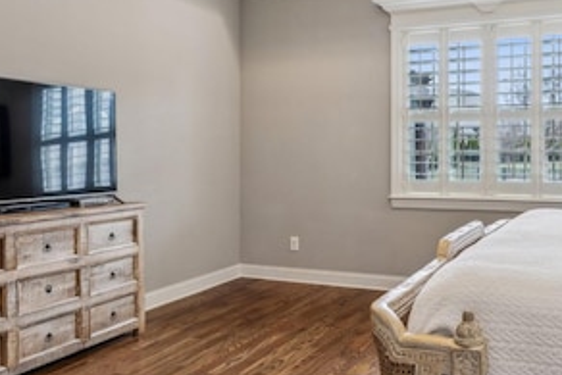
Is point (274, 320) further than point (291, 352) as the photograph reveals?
Yes

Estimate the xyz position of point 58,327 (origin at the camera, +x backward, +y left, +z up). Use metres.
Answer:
(-3.31, 1.14, -0.75)

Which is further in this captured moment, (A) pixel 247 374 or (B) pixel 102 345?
(B) pixel 102 345

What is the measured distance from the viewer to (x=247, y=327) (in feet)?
12.3

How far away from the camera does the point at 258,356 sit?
324 cm

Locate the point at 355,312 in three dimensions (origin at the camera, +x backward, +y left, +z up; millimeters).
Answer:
(-3919, -566, -901)

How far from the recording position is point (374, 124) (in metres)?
4.47

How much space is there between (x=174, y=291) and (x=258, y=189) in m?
1.15

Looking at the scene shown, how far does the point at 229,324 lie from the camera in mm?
3859

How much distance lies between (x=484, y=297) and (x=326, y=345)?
2067mm

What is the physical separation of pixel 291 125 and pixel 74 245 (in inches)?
84.2

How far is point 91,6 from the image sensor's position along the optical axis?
12.7 ft

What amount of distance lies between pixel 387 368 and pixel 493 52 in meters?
3.21

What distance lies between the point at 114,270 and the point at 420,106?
8.24 ft

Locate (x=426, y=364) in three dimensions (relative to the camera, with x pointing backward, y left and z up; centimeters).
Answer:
(-138, -39, -46)

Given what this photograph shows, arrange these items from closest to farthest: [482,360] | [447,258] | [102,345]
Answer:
[482,360] < [447,258] < [102,345]

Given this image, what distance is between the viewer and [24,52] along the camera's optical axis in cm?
355

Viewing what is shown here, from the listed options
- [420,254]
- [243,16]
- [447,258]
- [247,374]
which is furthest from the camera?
[243,16]

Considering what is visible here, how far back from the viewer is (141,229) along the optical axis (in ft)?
12.4

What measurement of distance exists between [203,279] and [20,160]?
76.0 inches

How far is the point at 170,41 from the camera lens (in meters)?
4.43

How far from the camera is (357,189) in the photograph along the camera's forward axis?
4.58 metres

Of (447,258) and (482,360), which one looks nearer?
(482,360)
